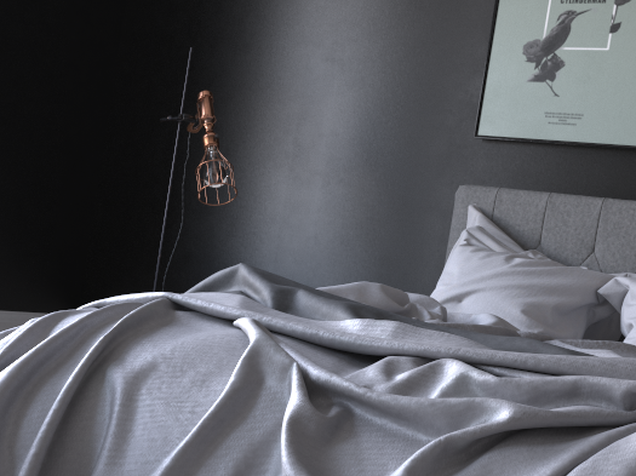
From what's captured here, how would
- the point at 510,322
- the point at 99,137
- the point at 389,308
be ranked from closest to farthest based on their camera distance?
1. the point at 389,308
2. the point at 510,322
3. the point at 99,137

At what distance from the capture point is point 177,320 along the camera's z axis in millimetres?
2682

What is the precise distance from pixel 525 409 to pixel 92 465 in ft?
3.09

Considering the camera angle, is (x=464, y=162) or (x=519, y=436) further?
(x=464, y=162)

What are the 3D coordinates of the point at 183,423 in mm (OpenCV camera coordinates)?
(-284, 392, 2245)

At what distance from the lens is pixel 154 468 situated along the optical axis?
2.19 metres

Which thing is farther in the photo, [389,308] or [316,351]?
[389,308]

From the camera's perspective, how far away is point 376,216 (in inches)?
206

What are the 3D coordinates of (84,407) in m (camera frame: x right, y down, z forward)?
(-0.52, 0.38, 2.37)

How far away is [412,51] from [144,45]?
1.72 meters

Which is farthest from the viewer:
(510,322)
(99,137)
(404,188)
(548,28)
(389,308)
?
(99,137)

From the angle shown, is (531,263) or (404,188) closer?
(531,263)

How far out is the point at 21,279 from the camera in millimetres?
5798

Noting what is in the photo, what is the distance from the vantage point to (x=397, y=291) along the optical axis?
3.53 meters

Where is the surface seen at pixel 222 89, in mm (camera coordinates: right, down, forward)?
(-517, -801, 5797)

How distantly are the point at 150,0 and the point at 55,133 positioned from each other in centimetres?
96

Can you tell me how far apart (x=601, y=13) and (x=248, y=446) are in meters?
3.18

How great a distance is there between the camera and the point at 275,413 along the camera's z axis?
2199mm

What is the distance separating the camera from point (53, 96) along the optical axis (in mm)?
5851

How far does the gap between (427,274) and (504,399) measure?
296 centimetres

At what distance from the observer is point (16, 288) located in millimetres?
5775

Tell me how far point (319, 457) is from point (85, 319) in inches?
32.2

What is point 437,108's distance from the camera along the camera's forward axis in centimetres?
511
